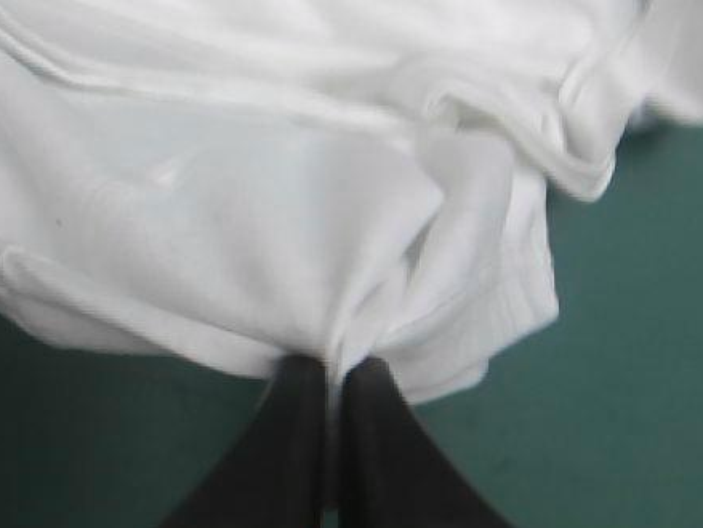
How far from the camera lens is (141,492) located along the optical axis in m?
0.338

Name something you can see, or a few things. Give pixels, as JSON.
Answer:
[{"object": "T-shirt", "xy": [247, 148]}]

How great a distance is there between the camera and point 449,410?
352 millimetres

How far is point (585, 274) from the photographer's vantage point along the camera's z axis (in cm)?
36.1

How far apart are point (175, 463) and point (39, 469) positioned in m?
0.056

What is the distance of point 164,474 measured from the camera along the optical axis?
33.9 centimetres

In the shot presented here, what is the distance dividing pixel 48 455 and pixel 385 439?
0.281 m

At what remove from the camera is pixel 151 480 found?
0.338m

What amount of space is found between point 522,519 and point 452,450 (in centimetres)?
4.1

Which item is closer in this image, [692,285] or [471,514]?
[471,514]

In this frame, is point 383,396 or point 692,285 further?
point 692,285

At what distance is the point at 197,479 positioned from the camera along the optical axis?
0.339 meters

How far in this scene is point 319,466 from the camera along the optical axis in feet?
0.318

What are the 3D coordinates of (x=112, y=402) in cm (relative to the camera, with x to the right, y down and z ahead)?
(-10.2, 5.9, 34.0)

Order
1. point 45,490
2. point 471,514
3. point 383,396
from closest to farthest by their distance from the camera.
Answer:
point 471,514 < point 383,396 < point 45,490

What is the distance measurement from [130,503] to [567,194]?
0.231 m

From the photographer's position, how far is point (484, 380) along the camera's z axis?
0.354 meters

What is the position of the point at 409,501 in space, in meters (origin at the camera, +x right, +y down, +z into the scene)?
(0.006, 0.024, 0.082)
